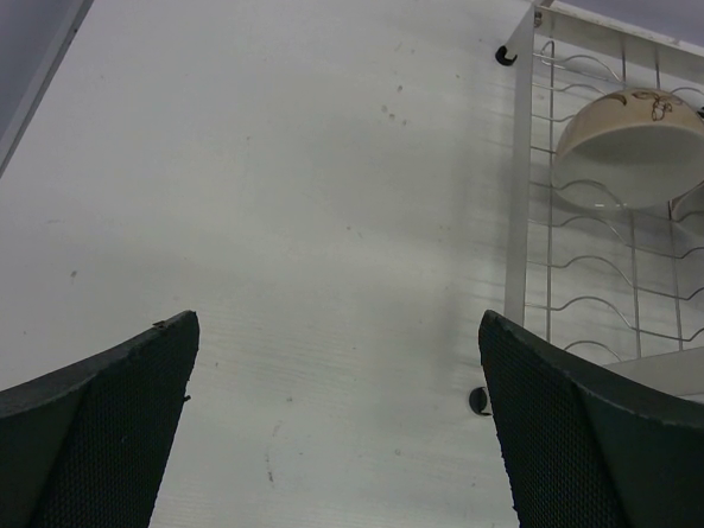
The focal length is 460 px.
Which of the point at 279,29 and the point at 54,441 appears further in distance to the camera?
the point at 279,29

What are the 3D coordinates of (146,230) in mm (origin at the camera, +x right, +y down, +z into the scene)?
(-168, -27, 380)

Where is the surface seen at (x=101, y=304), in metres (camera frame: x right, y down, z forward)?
(-0.192, 0.031, 0.354)

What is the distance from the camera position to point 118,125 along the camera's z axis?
40.7cm

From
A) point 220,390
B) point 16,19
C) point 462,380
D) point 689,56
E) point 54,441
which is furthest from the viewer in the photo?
point 689,56

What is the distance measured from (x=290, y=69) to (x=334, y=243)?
189 mm

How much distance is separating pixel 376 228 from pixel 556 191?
163 millimetres

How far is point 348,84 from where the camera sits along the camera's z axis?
46.5 centimetres

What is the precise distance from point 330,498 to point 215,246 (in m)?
0.216

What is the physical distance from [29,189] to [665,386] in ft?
1.484

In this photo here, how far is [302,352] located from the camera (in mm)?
368

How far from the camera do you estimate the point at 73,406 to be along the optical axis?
0.279 ft

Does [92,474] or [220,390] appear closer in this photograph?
[92,474]

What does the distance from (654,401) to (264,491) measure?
1.014 ft

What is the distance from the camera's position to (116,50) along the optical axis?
17.01 inches

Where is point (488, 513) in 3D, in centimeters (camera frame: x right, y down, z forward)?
(10.5, 19.2, 35.1)

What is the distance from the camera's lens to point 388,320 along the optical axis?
0.389m

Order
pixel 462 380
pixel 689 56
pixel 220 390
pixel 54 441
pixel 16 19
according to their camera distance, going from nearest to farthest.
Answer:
pixel 54 441, pixel 220 390, pixel 462 380, pixel 16 19, pixel 689 56

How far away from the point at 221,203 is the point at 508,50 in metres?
0.363

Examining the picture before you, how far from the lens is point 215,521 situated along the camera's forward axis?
0.318 m

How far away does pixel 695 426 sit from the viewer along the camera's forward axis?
5.9 cm

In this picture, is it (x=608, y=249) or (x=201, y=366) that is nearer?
(x=201, y=366)

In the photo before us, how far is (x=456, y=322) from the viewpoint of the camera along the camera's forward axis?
0.400 m
